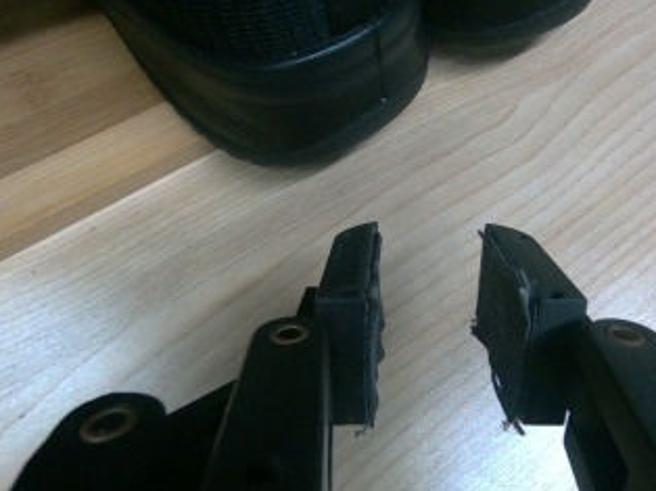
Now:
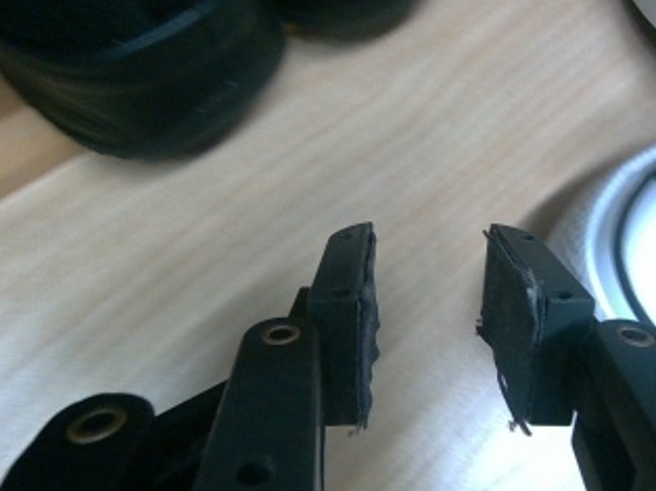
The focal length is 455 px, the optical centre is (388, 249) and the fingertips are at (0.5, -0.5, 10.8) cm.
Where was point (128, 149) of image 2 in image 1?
[266, 156]
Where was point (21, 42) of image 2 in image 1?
[198, 46]
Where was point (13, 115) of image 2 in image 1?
[149, 111]
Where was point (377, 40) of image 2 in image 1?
[506, 62]
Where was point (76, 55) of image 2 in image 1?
[248, 63]
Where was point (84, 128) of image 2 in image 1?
[230, 132]
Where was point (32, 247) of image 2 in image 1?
[156, 245]
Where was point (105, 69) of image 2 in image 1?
[272, 79]
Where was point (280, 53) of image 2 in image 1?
[426, 71]
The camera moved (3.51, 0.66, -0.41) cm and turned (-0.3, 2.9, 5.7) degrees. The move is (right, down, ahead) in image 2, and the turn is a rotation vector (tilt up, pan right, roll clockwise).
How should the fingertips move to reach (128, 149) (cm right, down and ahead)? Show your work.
Match in image 1: (266, 156)
Lens distortion: small
Corrected for the turn = (266, 156) rotated by (0.3, -2.9, -5.7) degrees = (232, 166)
Parallax in x = 232 - 128 = 104 px
Pixels from centre = 232 - 388 = -156 px
Depth = (focal length * move right - pixels from centre * move ahead) / parallax = (455 * 3.51 - (-156) * (-0.41)) / 104 = (1597.05 - 63.96) / 104 = 1533.09 / 104 = 14.7 cm
Right of the camera = (x - centre x) * depth / focal length = (128 - 388) * 14.7 / 455 = -8.4 cm
Down from the camera = (y - centre y) * depth / focal length = (149 - 249) * 14.7 / 455 = -3.2 cm
From the fingertips = (right, down, depth) - fingertips = (-8.4, -3.2, 14.7) - (0.5, -0.5, 10.8) = (-8.9, -2.7, 3.9) cm
Between the fingers? no
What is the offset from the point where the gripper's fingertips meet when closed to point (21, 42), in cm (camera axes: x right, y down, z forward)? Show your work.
Match in image 1: (198, 46)
Lens distortion: small
Corrected for the turn = (198, 46) rotated by (0.3, -2.9, -5.7) degrees = (150, 60)
Parallax in x = 150 - 21 = 129 px
Pixels from centre = 150 - 388 = -238 px
Depth = (focal length * move right - pixels from centre * move ahead) / parallax = (455 * 3.51 - (-238) * (-0.41)) / 129 = (1597.05 - 97.58) / 129 = 1499.47 / 129 = 11.6 cm
Right of the camera = (x - centre x) * depth / focal length = (21 - 388) * 11.6 / 455 = -9.4 cm
Down from the camera = (y - centre y) * depth / focal length = (42 - 249) * 11.6 / 455 = -5.3 cm
From the fingertips = (right, down, depth) - fingertips = (-9.4, -5.3, 11.6) - (0.5, -0.5, 10.8) = (-9.9, -4.8, 0.8) cm
Between the fingers? no
